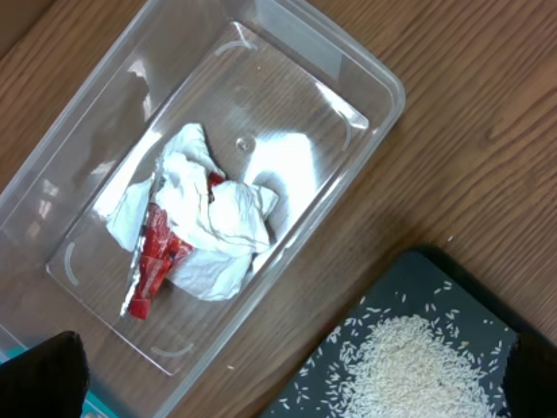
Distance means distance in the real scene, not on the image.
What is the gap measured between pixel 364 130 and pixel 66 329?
0.326m

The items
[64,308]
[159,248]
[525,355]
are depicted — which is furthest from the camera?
[64,308]

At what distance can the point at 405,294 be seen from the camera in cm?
37.1

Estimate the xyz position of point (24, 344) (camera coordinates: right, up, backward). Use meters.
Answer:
(-0.189, -0.101, -0.335)

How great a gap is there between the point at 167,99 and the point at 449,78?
0.250m

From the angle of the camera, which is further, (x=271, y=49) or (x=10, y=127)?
(x=10, y=127)

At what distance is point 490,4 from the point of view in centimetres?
36.5

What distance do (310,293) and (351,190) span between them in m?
0.097

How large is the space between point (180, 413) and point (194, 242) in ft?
0.535

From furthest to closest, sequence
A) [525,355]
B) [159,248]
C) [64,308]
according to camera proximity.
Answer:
[64,308] → [159,248] → [525,355]

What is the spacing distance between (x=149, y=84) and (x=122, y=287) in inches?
7.20

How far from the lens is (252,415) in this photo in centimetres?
39.2

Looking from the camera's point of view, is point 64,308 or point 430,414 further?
point 64,308

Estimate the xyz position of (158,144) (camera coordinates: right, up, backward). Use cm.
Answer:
(-10.8, 5.8, -39.8)

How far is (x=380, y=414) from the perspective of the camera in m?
0.375

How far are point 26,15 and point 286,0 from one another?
0.851ft

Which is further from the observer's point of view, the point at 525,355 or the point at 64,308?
the point at 64,308

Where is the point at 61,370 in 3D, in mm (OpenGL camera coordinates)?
(-43, -32, -89)

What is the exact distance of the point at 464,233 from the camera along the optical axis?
37.0 centimetres

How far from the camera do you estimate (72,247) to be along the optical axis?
0.408m

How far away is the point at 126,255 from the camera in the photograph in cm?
40.3

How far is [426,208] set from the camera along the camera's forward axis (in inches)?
14.70

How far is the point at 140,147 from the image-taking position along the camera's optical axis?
40.1cm
